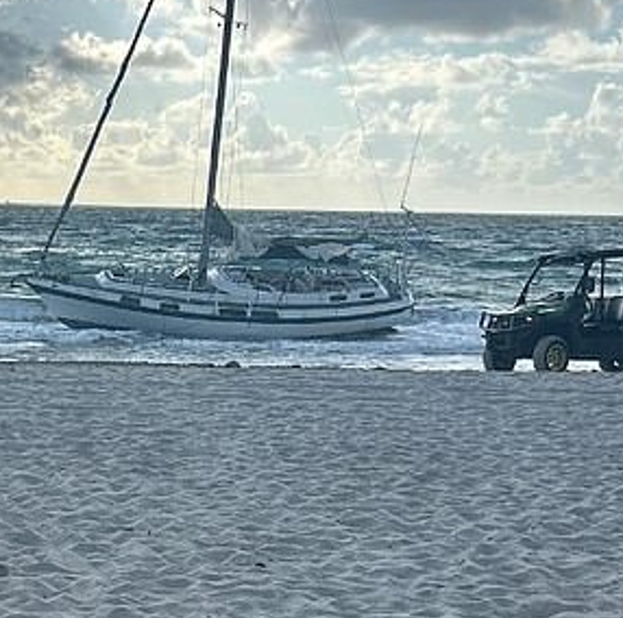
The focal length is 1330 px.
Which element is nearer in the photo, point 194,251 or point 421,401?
point 421,401

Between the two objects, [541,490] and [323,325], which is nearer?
[541,490]

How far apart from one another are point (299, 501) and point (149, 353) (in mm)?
20202

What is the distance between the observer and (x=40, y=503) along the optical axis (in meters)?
9.78

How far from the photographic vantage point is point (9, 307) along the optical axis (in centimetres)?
4190

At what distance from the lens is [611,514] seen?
32.2ft

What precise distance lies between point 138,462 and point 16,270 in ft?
162

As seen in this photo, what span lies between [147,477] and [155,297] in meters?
22.0

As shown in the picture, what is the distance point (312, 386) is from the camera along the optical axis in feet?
58.9

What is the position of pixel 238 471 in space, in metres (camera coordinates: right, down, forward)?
(-0.63, 1.39, 11.35)

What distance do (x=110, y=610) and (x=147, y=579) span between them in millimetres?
684

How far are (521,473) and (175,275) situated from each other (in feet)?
83.0

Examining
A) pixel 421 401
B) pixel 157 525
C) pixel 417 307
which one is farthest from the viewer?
pixel 417 307

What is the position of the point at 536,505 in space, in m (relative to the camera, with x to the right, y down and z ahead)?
(1.68, 1.47, 10.02)

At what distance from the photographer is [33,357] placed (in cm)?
2829

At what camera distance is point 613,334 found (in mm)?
23080

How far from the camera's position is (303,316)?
33.6 meters

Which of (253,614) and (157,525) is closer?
(253,614)

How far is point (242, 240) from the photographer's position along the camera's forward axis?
36251mm

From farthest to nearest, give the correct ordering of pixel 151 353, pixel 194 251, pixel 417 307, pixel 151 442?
1. pixel 194 251
2. pixel 417 307
3. pixel 151 353
4. pixel 151 442

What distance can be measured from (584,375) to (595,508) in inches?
408

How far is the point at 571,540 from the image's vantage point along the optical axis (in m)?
8.92

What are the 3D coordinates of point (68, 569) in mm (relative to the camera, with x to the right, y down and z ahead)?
(-1464, 1569, 7916)
